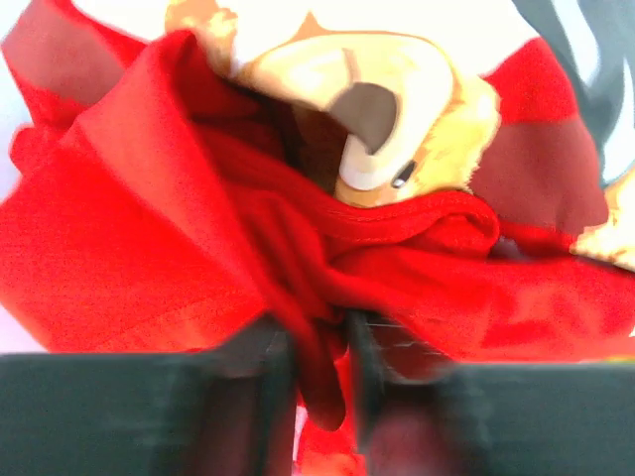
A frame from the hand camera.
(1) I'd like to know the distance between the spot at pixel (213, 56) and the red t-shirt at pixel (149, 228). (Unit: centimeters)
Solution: They're about 6 centimeters apart.
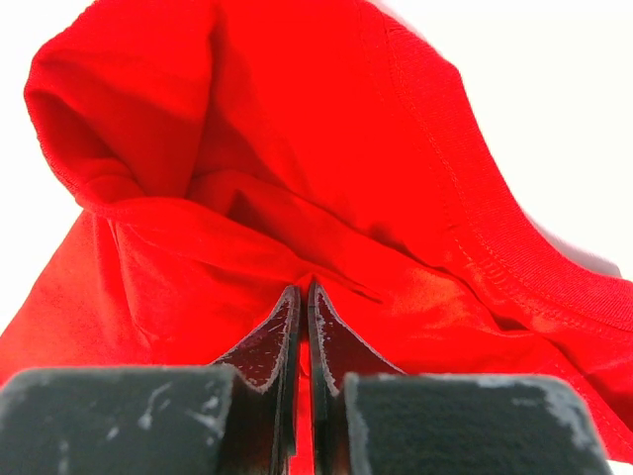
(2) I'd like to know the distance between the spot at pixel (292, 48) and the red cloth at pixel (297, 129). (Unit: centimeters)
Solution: They're about 3 centimeters apart.
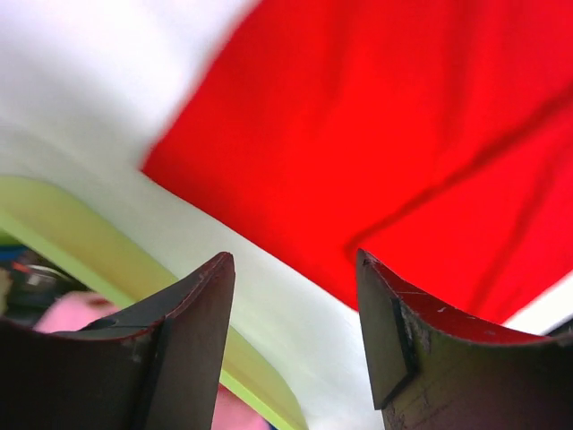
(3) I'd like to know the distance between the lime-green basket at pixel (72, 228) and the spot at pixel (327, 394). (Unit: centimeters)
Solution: They're about 27 centimeters apart.
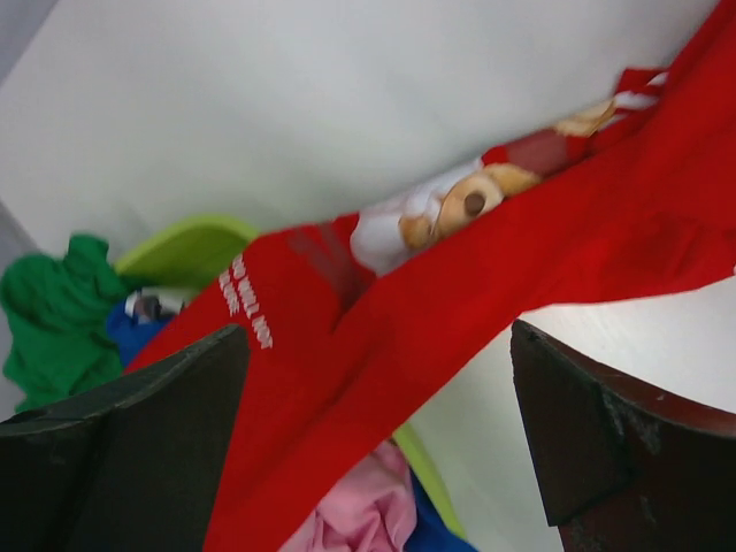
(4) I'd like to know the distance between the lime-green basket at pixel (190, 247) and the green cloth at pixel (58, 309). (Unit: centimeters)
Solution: They're about 11 centimeters apart.
